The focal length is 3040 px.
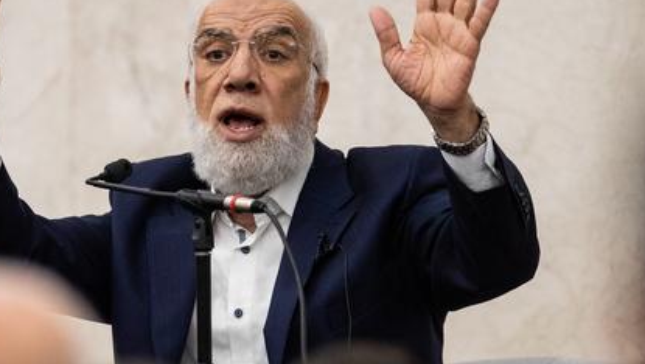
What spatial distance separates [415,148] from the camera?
698cm

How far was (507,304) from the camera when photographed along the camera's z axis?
35.0ft

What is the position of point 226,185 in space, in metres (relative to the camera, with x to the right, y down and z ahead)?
(-0.23, 0.01, 7.21)

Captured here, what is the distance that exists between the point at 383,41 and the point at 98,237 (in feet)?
4.93

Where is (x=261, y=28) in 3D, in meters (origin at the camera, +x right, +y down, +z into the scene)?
(-0.14, -0.36, 7.20)

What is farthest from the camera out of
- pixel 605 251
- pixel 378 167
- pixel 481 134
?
pixel 605 251

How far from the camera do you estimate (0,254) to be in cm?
662

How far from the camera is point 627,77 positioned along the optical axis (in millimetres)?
10588

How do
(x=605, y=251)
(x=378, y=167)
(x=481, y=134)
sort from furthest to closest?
(x=605, y=251) → (x=378, y=167) → (x=481, y=134)

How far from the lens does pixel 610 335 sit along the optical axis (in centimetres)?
186

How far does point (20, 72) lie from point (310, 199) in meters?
4.97

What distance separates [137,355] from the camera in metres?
6.62

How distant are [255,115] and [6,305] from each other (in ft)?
18.4

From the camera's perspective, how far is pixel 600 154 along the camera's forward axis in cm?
1062

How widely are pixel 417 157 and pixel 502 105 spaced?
3.80 metres

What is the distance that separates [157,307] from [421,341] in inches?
23.6

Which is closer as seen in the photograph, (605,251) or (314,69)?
(314,69)

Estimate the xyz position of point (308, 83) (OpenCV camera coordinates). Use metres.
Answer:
(-0.03, -0.24, 7.40)

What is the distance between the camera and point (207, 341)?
229 inches

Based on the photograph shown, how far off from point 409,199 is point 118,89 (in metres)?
4.79

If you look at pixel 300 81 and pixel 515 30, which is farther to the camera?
pixel 515 30

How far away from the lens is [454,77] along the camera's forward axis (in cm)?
574
